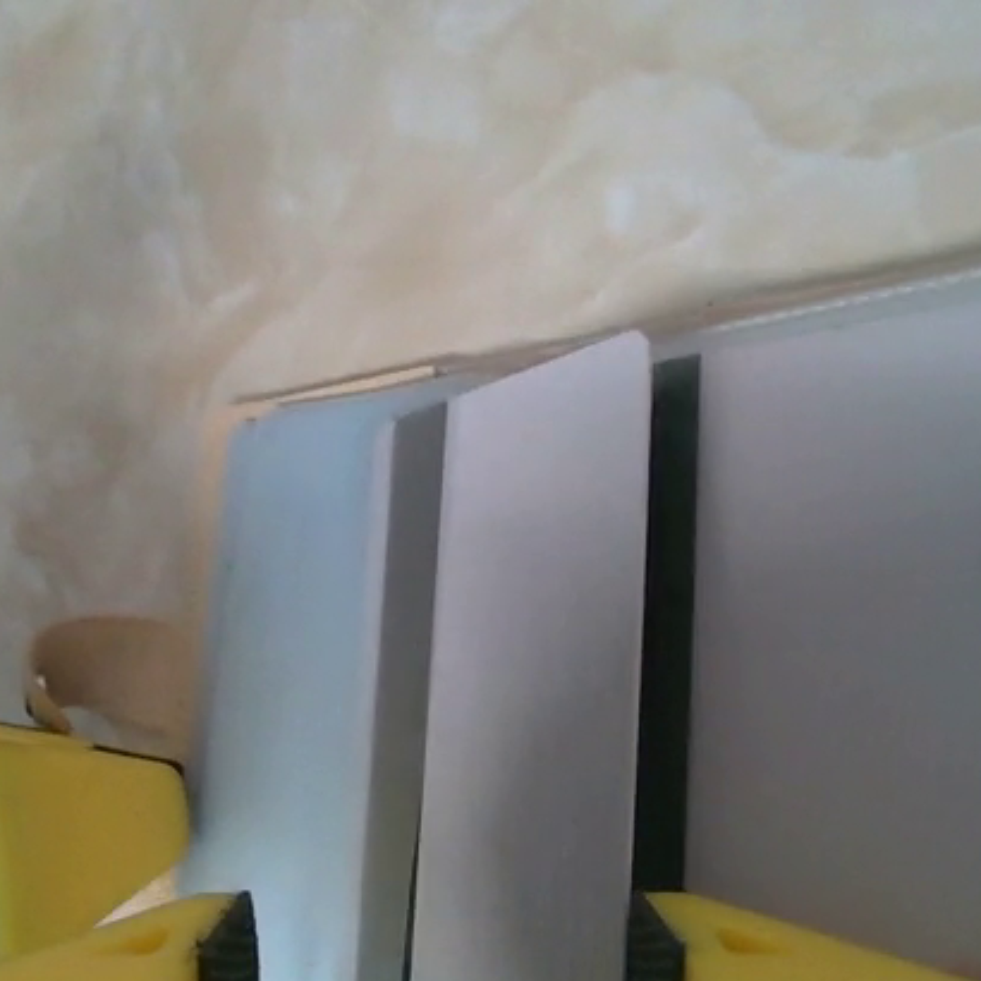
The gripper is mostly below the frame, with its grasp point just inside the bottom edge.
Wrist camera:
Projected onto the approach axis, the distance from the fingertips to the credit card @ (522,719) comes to 2.2 cm.
